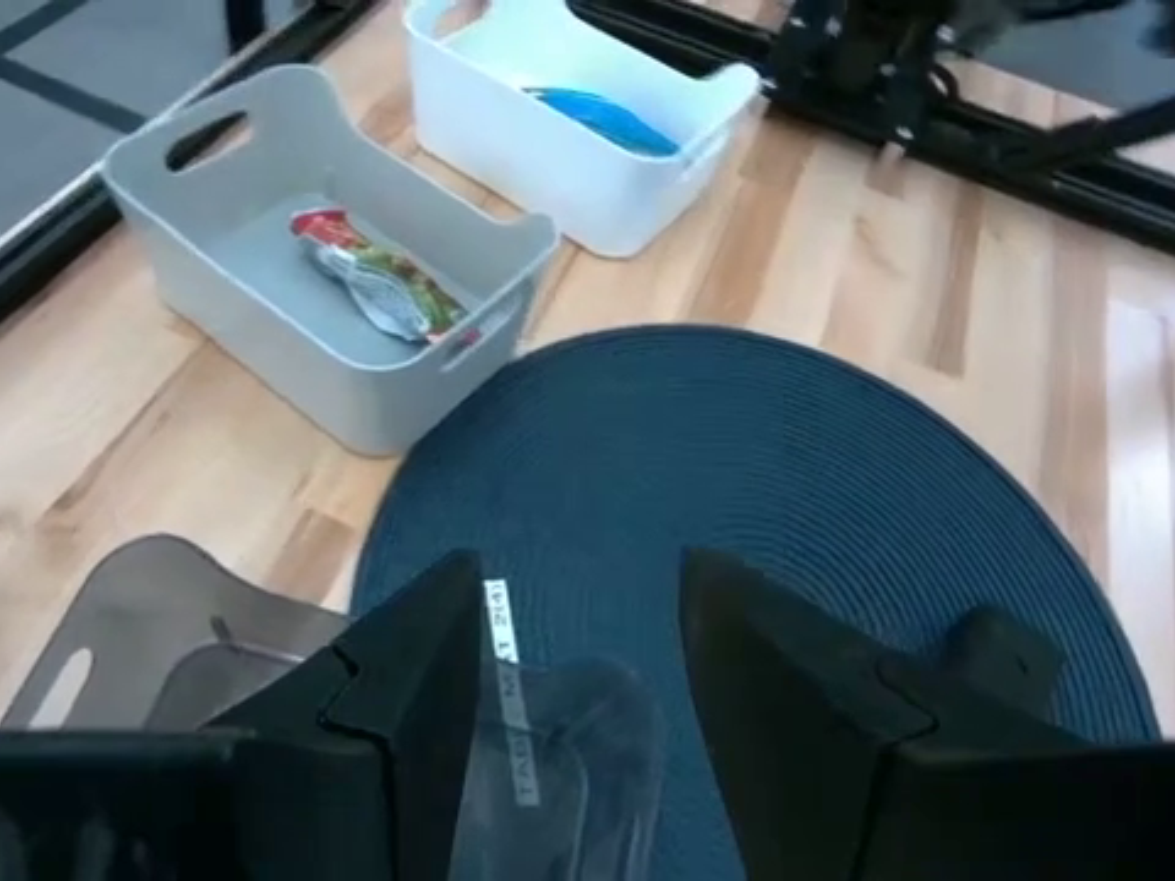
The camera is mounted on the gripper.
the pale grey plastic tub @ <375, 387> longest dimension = 8.2 in
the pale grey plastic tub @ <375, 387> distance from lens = 13.1 in
